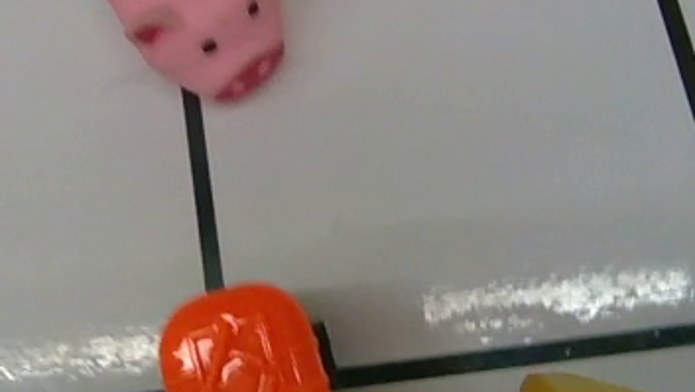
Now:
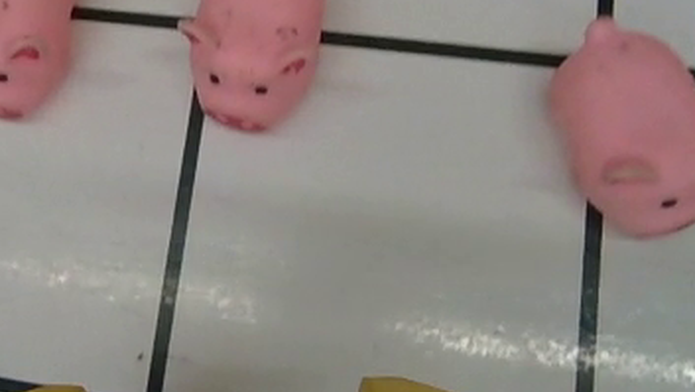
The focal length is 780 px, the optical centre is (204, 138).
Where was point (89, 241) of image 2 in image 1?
out of view
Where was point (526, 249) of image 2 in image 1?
[128, 151]
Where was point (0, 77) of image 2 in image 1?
out of view
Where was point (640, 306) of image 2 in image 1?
[255, 176]
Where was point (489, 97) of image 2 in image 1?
[65, 7]
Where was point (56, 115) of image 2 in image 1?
out of view
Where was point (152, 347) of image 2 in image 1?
out of view
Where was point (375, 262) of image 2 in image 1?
out of view
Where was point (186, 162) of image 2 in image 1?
out of view
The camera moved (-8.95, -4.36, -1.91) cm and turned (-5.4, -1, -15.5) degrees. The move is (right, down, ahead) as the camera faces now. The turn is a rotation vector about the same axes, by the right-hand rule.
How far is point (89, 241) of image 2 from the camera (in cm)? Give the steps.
Same point in image 1: out of view, so can't triangulate
Depth ~ 20.2 cm
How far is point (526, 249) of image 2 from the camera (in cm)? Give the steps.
Same point in image 1: (128, 151)
Lens distortion: small
With the camera's turn undone = (128, 151) rotated by (5.4, 1, 15.5) degrees = (150, 59)
Disparity in x = 150 - 526 = -376 px
Pixels from centre = 150 - 204 = -54 px
Depth = (focal length * move right - pixels from centre * move ahead) / disparity = (780 * (-8.95) - (-54) * (-1.91)) / (-376) = (-6981 - 103.14) / (-376) = -7084.14 / (-376) = 18.8 cm
